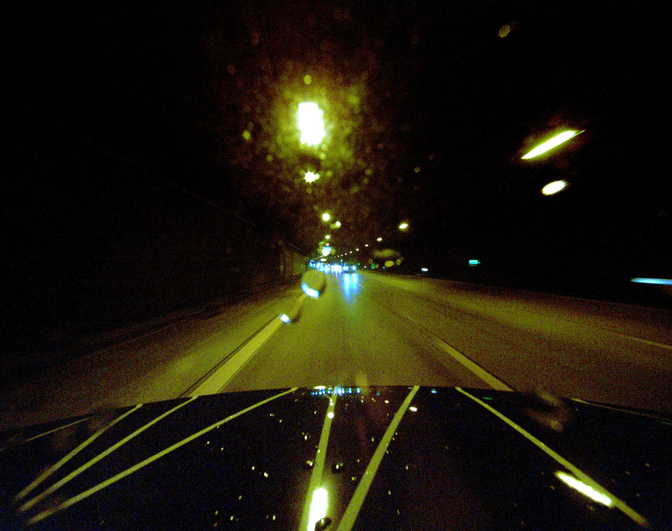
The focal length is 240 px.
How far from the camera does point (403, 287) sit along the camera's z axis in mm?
16004

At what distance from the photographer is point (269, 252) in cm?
1922

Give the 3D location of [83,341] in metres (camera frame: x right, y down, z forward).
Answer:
(-5.38, 1.56, 4.99)

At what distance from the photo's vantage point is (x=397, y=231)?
27477mm

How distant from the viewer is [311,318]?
7576mm

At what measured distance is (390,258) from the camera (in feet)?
143

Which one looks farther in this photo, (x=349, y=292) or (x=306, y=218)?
(x=306, y=218)

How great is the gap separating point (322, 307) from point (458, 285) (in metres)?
11.6

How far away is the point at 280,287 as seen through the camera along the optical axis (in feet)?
60.4

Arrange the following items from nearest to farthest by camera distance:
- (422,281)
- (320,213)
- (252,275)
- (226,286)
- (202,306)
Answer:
(202,306)
(226,286)
(252,275)
(320,213)
(422,281)

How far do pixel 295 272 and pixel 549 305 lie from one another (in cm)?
2804

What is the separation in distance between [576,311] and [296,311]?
360 inches

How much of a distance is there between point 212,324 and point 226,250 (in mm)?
5262

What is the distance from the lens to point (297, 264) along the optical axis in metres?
35.5

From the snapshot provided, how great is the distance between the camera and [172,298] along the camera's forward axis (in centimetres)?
769

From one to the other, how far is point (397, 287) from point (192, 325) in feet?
39.7

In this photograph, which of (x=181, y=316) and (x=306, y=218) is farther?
(x=306, y=218)

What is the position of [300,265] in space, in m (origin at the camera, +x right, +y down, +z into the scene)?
(-6.13, -0.47, 38.84)

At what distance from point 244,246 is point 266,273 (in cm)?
496

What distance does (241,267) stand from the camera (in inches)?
525

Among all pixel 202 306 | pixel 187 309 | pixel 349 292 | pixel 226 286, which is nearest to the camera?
pixel 187 309

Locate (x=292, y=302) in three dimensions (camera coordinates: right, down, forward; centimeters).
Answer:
(-206, 160, 1088)

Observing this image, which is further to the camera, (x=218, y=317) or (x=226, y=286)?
(x=226, y=286)
